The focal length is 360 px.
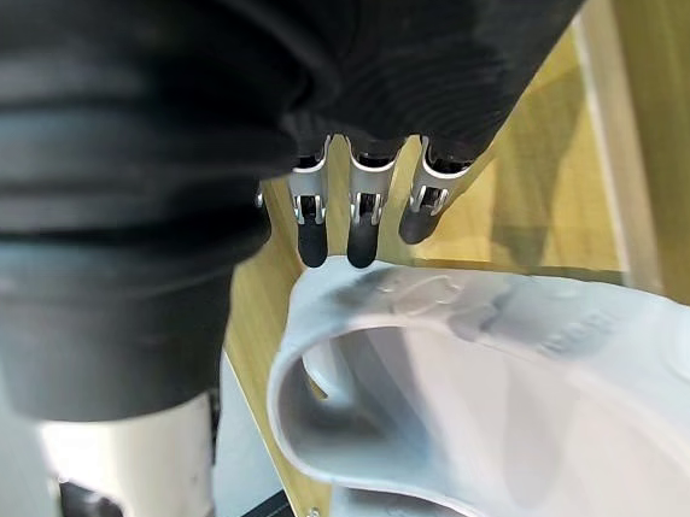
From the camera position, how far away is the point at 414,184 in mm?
132

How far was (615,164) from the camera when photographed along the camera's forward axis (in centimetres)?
12.4

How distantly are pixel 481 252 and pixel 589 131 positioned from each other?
59mm

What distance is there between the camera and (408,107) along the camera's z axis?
69 millimetres

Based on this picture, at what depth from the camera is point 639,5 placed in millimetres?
124

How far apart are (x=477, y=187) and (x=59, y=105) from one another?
0.15 meters

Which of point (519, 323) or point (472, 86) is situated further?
point (519, 323)

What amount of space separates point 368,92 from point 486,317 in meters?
0.09

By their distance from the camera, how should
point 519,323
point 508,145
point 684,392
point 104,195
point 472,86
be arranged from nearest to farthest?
point 104,195
point 472,86
point 684,392
point 519,323
point 508,145

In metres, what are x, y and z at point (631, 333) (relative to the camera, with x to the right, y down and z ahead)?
(0.085, 0.022, 0.108)

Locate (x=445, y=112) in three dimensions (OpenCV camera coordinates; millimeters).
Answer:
(19, -28, 72)

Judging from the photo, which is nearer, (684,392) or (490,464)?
(684,392)

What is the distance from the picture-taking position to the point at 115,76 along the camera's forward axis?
1.43 inches

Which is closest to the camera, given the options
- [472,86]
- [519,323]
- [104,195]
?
[104,195]

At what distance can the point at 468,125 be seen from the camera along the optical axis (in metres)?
0.08

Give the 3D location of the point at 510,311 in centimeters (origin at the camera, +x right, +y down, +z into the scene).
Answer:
(5.8, 1.9, 12.7)

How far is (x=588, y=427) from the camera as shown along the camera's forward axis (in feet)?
0.36

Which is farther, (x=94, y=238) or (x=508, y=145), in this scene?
(x=508, y=145)

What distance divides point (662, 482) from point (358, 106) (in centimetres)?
12.4

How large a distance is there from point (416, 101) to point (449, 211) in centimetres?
10.7

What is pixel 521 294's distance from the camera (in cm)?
13.4

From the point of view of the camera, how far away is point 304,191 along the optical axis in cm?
13.1
